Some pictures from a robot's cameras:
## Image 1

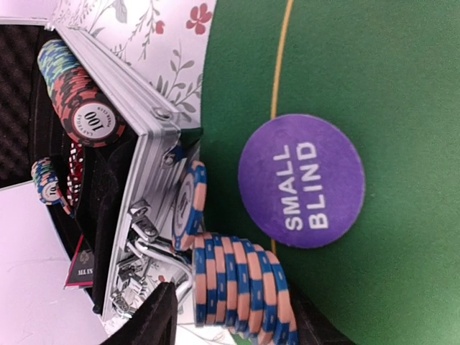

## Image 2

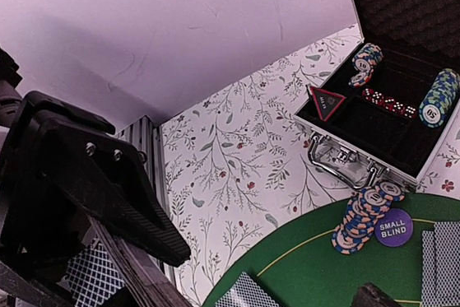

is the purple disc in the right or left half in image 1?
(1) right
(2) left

1

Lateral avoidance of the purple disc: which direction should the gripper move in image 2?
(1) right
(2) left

2

